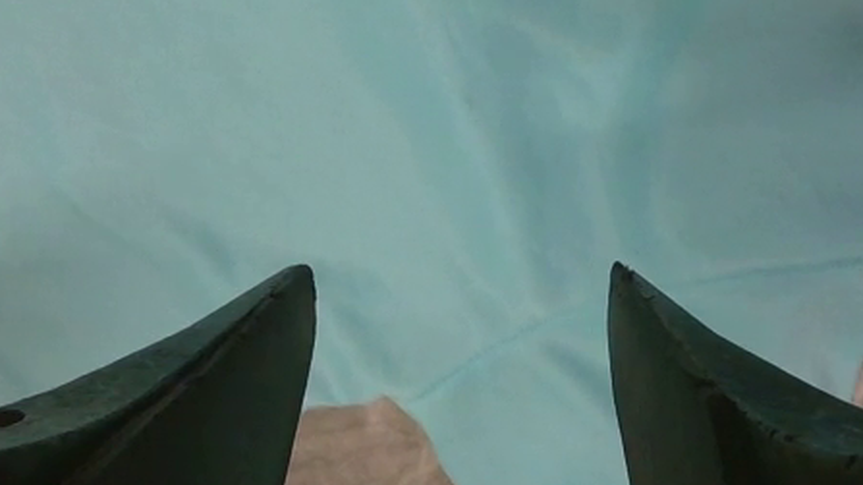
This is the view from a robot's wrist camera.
Prompt: In gripper-forward terms, how far away is the teal cloth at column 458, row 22 from the tips? (in millimetres) Just the number.
Response: 107

Prompt: For this frame, decide whether the end effector is aligned with the teal cloth to within 8 millimetres. True or false?
Response: False

